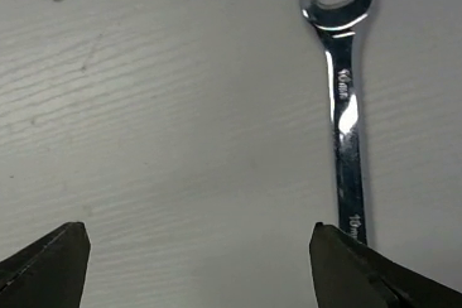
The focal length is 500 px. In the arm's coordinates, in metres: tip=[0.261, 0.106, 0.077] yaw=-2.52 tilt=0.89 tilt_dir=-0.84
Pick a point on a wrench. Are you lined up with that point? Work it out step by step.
Wrench: pixel (340, 23)
Going straight down, the gripper lands at: (221, 216)
Error right in the image ≈ 0.052 m
Error up in the image ≈ 0.085 m
Image right, in the arm's axes = (cos(yaw), sin(yaw)) = (cos(-2.52), sin(-2.52)) = (-0.813, -0.582)
Image up, in the arm's axes = (-sin(yaw), cos(yaw)) = (0.582, -0.813)
Move = error right * image right + error up * image up = 0.052 * (-0.813, -0.582) + 0.085 * (0.582, -0.813) = (0.007, -0.099) m
Target = tip + move = (0.261, 0.106) + (0.007, -0.099) = (0.268, 0.007) m
Distance to move = sqrt(0.007^2 + (-0.099)^2) = 0.099 m
Lined up (within 0.02 m)? 0.099 >= 0.02, so no
